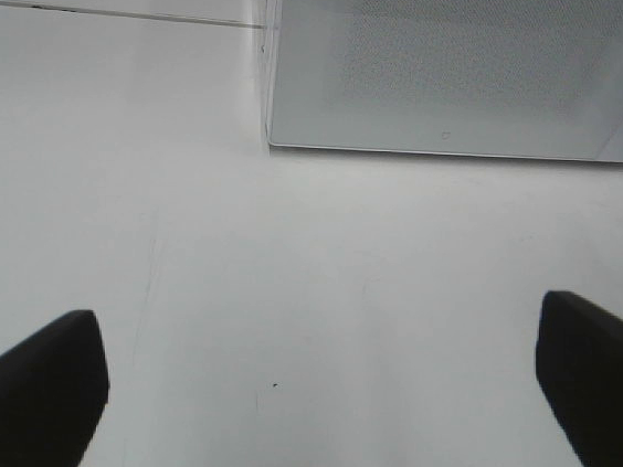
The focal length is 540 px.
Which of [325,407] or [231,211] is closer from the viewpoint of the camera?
[325,407]

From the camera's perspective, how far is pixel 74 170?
431mm

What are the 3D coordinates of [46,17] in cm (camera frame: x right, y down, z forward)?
(-27.7, -22.8, 57.4)

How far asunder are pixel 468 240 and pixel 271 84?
0.624ft

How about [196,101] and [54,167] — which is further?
[196,101]

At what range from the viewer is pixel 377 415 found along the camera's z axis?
1.053 feet

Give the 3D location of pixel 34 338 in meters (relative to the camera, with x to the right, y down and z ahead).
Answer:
(-0.051, 0.019, 0.105)

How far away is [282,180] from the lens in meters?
0.440

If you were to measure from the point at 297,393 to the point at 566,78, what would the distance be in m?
0.307

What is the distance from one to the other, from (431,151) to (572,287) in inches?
6.11

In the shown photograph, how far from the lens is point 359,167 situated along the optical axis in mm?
457

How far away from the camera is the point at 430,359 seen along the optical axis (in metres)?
0.346

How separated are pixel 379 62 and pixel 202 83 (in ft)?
0.658

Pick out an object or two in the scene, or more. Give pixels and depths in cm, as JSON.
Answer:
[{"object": "microwave", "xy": [471, 54], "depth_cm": 39.2}]

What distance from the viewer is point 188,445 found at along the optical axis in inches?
11.96

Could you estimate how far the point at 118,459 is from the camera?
297 mm

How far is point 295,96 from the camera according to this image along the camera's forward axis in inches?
15.86
